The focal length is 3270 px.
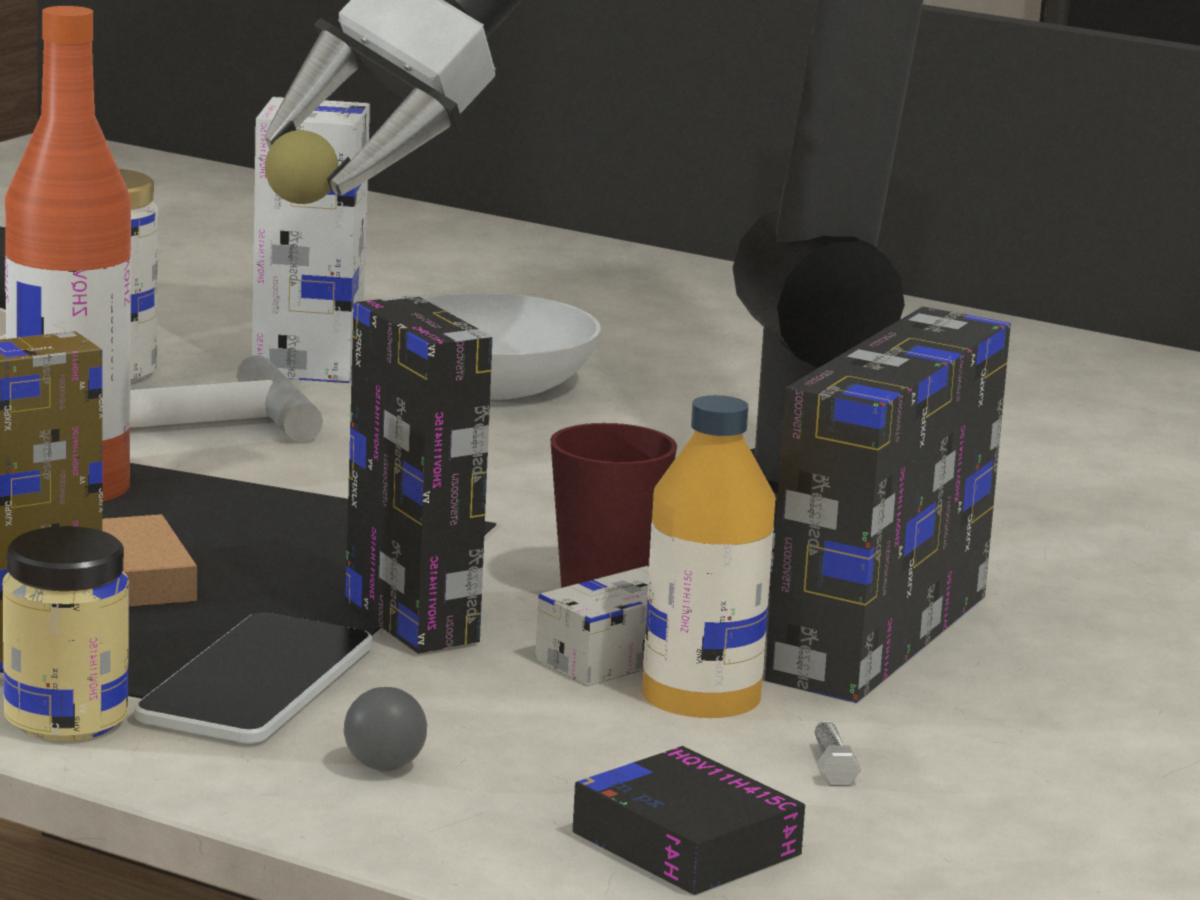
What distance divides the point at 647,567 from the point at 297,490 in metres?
0.304

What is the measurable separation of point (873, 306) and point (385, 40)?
1.101 ft

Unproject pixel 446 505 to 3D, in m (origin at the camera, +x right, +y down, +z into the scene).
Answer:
(-0.084, 0.031, 1.800)

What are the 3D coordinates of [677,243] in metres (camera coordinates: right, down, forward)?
(0.063, -0.168, 2.664)

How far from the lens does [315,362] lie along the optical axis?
7.491 feet

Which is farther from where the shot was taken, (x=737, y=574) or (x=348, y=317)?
(x=348, y=317)

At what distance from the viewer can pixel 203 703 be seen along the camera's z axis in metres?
1.720

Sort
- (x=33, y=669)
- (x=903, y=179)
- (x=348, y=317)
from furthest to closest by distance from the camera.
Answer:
1. (x=903, y=179)
2. (x=348, y=317)
3. (x=33, y=669)

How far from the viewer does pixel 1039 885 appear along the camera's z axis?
1.587 m

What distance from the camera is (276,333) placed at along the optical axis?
7.475 ft

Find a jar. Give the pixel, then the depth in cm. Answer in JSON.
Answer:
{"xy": [65, 633], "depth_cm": 166.4}

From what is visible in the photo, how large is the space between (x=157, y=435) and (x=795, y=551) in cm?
55.3

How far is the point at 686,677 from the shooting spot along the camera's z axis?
1.754 m

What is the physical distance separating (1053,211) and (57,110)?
0.857 m

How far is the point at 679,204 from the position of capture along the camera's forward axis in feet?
8.707

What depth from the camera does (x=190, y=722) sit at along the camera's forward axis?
1.700 m

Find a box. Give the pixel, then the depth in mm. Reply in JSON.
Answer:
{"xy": [688, 819], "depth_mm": 1571}

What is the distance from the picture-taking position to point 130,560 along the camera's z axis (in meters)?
1.872
